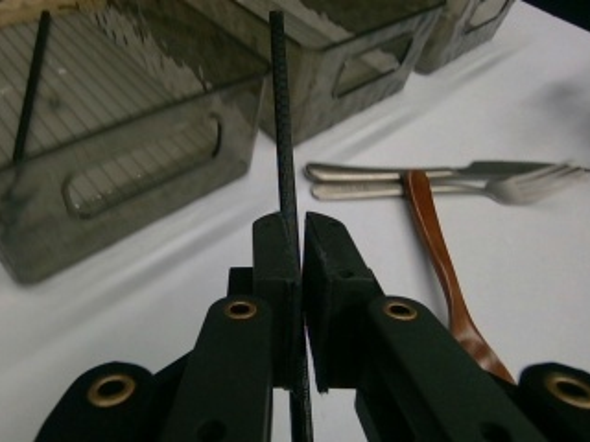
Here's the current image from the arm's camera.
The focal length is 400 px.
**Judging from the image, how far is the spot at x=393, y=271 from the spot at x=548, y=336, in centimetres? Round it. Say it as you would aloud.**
Nine centimetres.

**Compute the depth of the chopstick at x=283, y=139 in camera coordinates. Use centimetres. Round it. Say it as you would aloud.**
Thirteen centimetres.

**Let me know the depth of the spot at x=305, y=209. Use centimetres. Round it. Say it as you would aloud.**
Twenty-six centimetres.

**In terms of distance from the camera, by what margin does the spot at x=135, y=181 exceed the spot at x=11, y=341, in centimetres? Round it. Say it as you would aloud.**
Seven centimetres.

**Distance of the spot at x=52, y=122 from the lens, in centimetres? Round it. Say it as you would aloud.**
Twenty-five centimetres.

